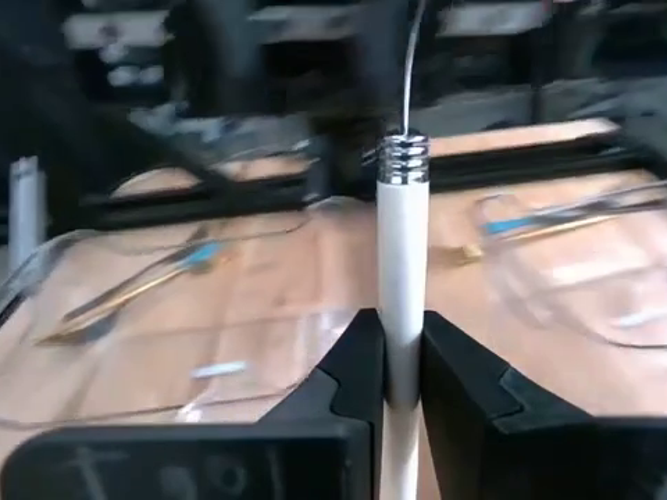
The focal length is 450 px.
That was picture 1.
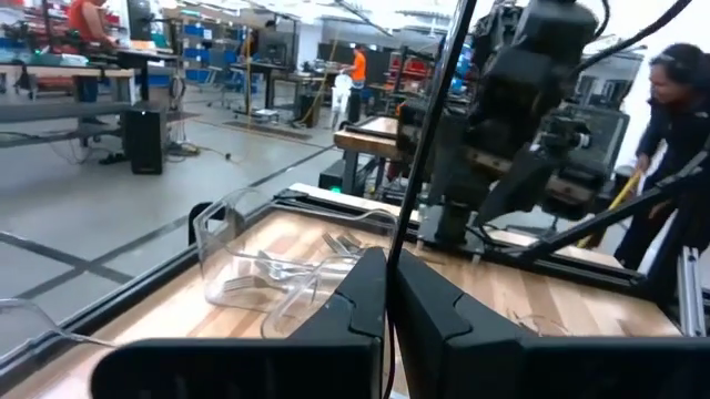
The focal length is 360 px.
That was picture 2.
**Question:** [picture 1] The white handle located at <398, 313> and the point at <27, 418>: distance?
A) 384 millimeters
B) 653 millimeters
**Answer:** A

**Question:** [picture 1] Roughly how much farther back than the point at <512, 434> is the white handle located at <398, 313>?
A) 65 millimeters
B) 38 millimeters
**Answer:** B

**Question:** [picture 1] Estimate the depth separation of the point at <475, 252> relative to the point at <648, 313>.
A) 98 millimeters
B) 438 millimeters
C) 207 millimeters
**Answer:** A

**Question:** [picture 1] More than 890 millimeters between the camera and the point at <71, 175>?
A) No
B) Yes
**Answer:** A

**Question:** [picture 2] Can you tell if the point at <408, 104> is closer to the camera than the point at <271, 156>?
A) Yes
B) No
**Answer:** A

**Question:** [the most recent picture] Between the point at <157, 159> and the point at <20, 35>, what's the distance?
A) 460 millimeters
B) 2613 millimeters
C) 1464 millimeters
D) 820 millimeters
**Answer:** C

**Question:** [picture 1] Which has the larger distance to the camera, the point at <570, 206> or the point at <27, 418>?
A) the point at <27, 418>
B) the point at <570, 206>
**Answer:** B

